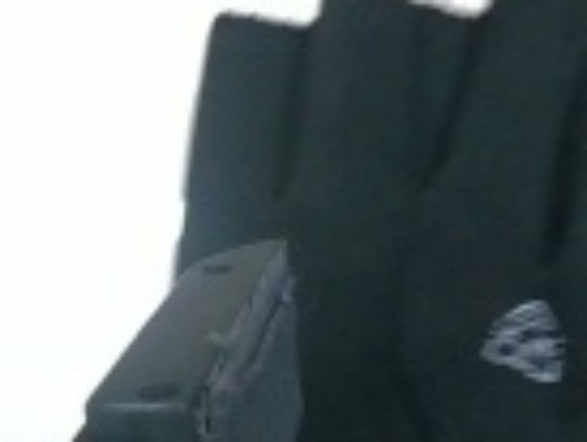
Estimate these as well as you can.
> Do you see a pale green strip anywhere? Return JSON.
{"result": false}
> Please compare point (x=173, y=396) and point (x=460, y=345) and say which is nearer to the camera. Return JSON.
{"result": "point (x=173, y=396)"}
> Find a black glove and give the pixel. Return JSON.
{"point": [503, 332]}
